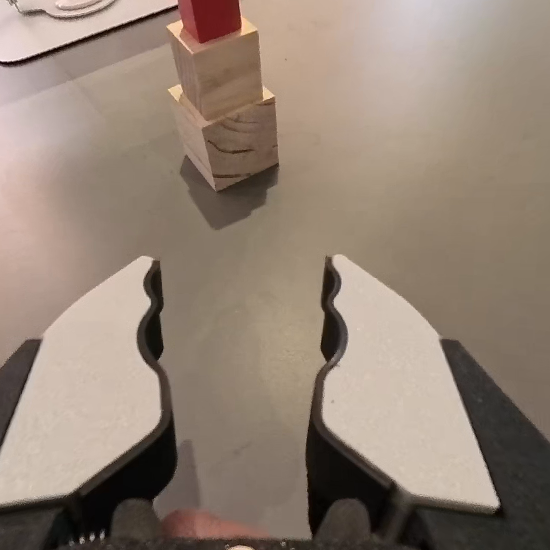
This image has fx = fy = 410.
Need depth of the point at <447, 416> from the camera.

75 mm

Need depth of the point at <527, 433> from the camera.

73 mm

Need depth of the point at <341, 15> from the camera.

409 mm

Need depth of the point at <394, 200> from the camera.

264 mm

